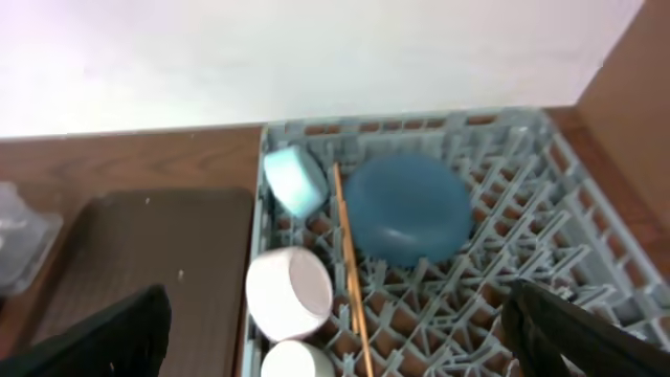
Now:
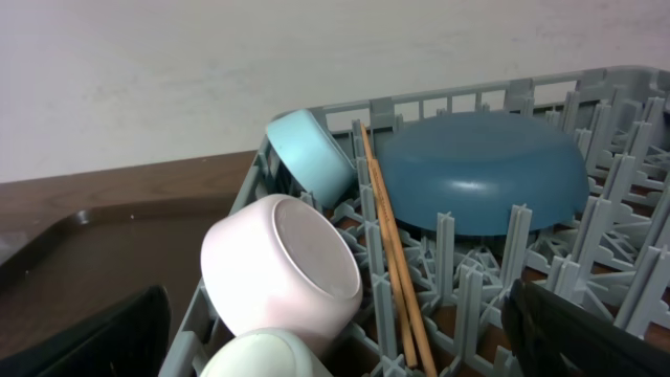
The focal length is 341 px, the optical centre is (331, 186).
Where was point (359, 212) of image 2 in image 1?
[329, 216]
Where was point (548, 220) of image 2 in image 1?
[439, 259]
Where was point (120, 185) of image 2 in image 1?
[120, 159]
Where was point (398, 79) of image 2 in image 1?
[365, 82]
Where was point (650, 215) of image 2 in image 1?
[505, 234]
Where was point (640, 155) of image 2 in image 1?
[517, 184]
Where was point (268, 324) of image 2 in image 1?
[289, 334]
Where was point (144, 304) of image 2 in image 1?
on the gripper
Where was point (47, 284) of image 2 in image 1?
[103, 264]
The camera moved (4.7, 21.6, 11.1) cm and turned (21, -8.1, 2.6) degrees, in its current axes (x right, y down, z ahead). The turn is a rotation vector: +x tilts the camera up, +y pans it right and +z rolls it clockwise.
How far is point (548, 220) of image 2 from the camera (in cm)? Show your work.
In image 1: (439, 259)
Lens distortion: small
Corrected for the turn = (439, 259) rotated by (-21, 8.1, -2.6) degrees = (527, 411)
Disparity in y = 411 − 220 = 191 px
Pixels from centre = 411 − 186 = 225 px
Depth = (focal length × move down − pixels from centre × move ahead) ÷ disparity = (341 × 21.6 − 225 × 11.1) ÷ 191 = (7365.6 − 2497.5) ÷ 191 = 4868.1 ÷ 191 = 25.5 cm
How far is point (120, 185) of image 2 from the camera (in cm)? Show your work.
In image 1: (120, 159)
Lens distortion: small
Corrected for the turn = (120, 159) rotated by (-21, 8.1, -2.6) degrees = (177, 293)
Disparity in y = 293 − 185 = 108 px
Pixels from centre = 293 − 186 = 107 px
Depth = (focal length × move down − pixels from centre × move ahead) ÷ disparity = (341 × 21.6 − 107 × 11.1) ÷ 108 = (7365.6 − 1187.7) ÷ 108 = 6177.9 ÷ 108 = 57.2 cm
